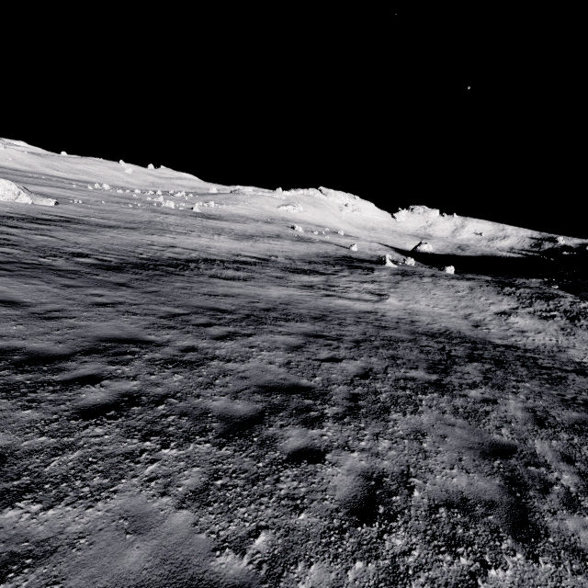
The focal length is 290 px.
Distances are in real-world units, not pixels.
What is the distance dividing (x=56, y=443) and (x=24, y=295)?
23.5 ft

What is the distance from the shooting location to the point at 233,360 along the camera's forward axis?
23.6 ft

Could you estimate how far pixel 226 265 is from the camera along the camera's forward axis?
21547 mm

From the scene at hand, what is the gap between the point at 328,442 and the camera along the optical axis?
486cm

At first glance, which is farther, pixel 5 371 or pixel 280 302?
pixel 280 302

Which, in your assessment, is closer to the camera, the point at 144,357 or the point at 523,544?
the point at 523,544

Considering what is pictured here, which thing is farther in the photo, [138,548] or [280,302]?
[280,302]

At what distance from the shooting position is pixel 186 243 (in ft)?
92.2

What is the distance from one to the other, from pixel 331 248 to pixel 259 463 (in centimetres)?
4458

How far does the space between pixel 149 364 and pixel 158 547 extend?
3.93 metres

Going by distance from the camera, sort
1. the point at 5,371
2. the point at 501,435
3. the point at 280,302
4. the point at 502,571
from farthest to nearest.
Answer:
1. the point at 280,302
2. the point at 501,435
3. the point at 5,371
4. the point at 502,571

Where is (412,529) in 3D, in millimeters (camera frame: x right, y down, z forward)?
(1444, 2860, 3568)

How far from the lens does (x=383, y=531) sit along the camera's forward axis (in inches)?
136

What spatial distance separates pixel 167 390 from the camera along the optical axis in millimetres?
5406

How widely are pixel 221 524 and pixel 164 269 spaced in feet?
50.0

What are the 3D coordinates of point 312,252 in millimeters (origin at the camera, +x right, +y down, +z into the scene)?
(2605, -5781, 40656)

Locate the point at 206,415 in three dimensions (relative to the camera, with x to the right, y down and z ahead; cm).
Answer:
(-147, 204, 492)

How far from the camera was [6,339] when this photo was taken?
609 centimetres

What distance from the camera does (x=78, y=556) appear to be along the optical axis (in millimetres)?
2643

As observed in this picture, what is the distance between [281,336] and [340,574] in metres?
6.85

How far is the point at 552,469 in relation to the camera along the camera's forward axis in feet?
17.4

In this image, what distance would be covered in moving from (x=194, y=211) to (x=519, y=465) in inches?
2766

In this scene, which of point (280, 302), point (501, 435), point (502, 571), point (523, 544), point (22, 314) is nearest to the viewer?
point (502, 571)
